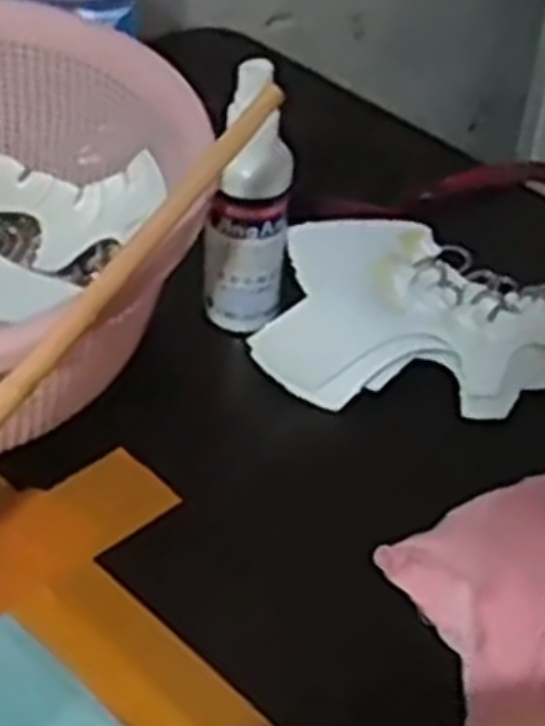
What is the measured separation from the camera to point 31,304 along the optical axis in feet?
1.871

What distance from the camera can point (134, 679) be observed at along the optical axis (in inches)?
16.87

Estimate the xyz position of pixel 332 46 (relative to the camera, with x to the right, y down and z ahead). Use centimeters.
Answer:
(4.7, -24.5, 93.4)

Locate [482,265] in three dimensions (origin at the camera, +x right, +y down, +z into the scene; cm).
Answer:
(10.8, -4.9, 60.8)

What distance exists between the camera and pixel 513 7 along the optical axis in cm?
98.5

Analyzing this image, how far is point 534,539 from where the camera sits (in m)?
0.439

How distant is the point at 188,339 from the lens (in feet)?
1.935

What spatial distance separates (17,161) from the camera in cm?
61.6

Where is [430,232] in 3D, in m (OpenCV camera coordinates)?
(0.081, -0.066, 0.609)

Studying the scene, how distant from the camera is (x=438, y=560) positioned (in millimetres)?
447

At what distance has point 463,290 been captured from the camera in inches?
23.09

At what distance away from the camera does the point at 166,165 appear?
56.0 cm
